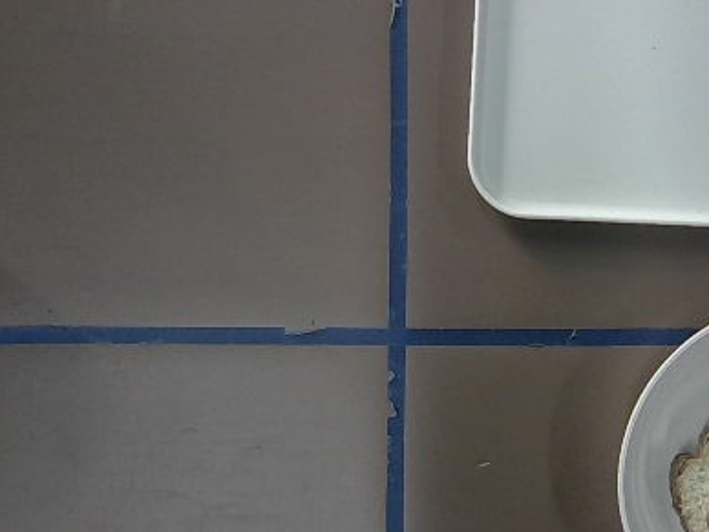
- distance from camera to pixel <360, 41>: 48.1 cm
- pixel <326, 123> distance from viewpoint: 48.2 cm
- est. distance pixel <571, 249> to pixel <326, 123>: 15.6 cm
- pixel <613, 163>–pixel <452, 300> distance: 11.8 cm
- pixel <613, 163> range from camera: 47.0 cm
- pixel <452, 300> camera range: 47.9 cm
